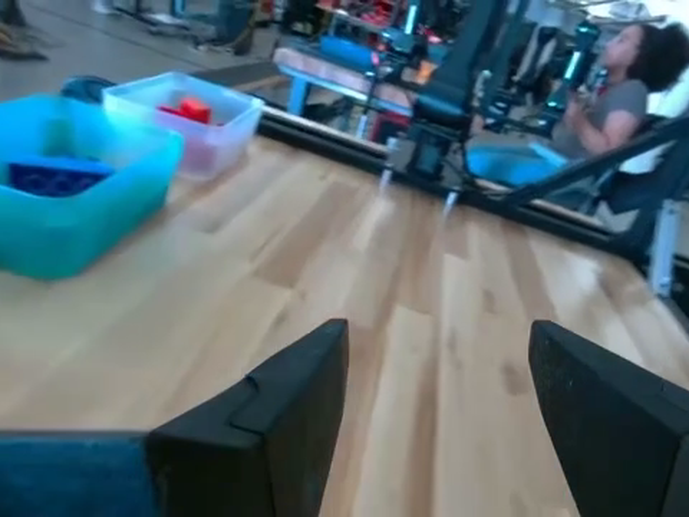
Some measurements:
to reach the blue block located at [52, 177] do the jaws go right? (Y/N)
N
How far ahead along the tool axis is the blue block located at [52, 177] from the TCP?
Still 24.0 centimetres.
